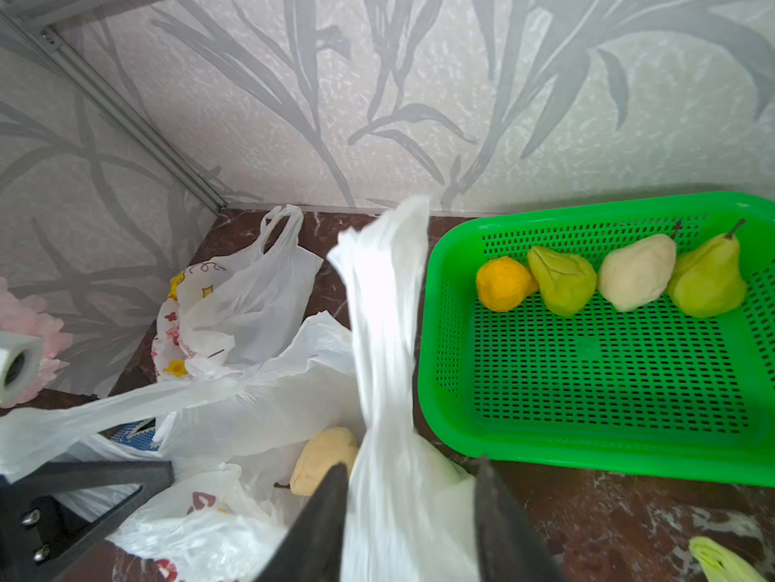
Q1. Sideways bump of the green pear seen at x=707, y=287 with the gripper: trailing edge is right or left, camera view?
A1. Left.

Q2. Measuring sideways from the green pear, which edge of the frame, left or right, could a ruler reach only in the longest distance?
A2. Left.

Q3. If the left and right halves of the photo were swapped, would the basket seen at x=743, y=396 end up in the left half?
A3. Yes.

